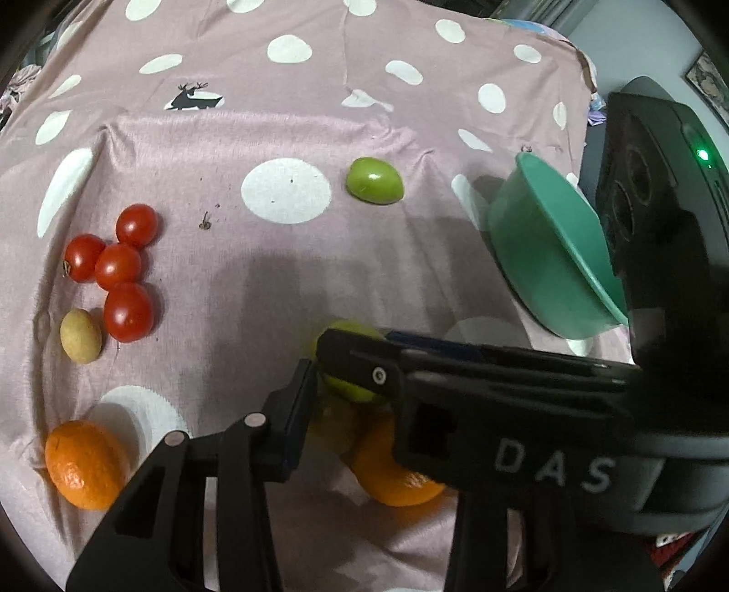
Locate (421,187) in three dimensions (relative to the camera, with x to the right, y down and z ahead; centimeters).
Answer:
(4.5, -8.8, 20.9)

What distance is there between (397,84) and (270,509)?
0.498m

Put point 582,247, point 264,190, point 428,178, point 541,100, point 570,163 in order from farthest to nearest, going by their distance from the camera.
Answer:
point 570,163 > point 541,100 > point 582,247 > point 428,178 > point 264,190

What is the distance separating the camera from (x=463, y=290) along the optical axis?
17.2 cm

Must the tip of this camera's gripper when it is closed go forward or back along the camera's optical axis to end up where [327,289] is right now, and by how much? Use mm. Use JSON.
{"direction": "forward", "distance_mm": 27}

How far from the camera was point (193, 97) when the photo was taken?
193 mm

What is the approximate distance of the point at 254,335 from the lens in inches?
5.14

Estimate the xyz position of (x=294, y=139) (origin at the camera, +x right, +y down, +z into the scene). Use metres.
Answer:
(-0.057, -0.127, 0.193)

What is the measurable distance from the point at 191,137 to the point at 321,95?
6.72 inches

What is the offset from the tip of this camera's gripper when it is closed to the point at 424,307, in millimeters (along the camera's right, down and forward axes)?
(37, -29, 41)

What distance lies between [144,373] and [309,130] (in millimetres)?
203

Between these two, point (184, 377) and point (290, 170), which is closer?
point (184, 377)

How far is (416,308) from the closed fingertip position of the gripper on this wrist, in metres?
0.058

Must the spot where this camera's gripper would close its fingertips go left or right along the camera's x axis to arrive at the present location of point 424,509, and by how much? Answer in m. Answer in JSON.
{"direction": "right", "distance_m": 0.026}

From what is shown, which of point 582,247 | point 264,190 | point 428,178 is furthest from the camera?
point 582,247

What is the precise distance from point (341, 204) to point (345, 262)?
0.050 metres

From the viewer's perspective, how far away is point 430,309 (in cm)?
17.1

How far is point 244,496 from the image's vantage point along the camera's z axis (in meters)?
0.048

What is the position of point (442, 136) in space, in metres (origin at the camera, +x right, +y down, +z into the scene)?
(0.101, -0.212, 0.315)

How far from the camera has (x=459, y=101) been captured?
1.304 ft

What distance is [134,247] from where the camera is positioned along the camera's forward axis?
0.106 m

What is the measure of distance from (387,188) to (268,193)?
8.4 cm

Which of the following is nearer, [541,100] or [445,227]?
[445,227]

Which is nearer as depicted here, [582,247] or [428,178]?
[428,178]

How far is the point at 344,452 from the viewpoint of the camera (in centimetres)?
11.5

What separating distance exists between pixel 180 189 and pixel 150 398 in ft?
0.442

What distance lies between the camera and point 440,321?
0.168 metres
